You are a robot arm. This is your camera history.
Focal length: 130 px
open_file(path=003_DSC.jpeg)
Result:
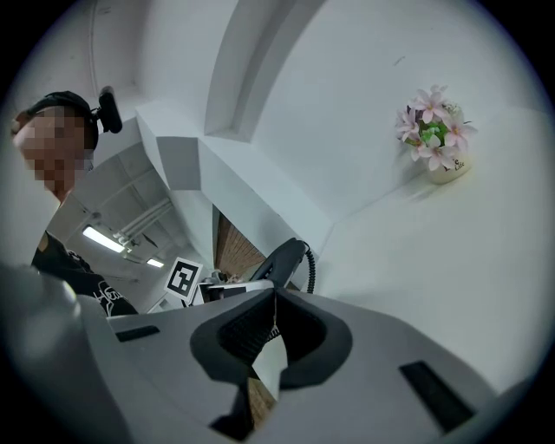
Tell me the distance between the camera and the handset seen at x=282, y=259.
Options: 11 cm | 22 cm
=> 22 cm
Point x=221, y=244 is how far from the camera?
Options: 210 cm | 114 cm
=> 210 cm
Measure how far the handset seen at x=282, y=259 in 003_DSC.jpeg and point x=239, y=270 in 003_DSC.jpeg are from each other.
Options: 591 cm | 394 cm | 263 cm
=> 263 cm
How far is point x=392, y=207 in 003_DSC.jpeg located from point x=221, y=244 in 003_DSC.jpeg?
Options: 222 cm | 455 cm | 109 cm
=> 222 cm
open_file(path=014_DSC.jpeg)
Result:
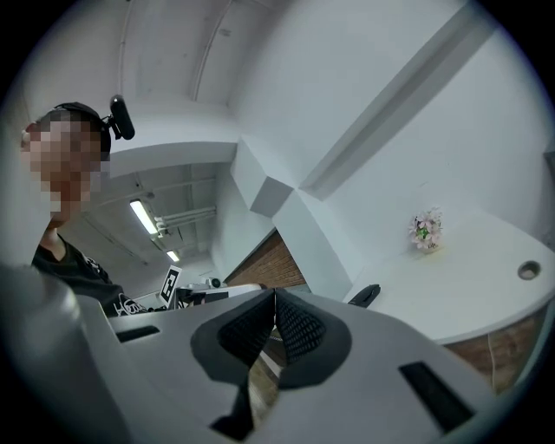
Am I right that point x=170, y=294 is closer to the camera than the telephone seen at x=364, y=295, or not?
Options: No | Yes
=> Yes
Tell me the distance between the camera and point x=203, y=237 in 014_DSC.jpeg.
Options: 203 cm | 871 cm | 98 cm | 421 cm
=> 421 cm
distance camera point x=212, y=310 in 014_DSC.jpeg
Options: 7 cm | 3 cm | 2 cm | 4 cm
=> 7 cm
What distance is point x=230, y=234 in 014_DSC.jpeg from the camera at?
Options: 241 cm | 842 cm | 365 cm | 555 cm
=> 241 cm
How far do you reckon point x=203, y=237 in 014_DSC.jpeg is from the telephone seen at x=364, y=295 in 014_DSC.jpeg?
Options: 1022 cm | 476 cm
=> 476 cm
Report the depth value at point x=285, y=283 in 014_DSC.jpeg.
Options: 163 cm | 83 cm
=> 163 cm
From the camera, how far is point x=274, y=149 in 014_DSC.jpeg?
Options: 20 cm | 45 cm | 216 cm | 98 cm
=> 98 cm
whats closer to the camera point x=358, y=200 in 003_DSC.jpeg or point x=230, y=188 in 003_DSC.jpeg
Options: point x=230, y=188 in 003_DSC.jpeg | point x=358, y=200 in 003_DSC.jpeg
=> point x=358, y=200 in 003_DSC.jpeg
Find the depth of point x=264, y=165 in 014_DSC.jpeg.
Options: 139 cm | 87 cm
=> 87 cm
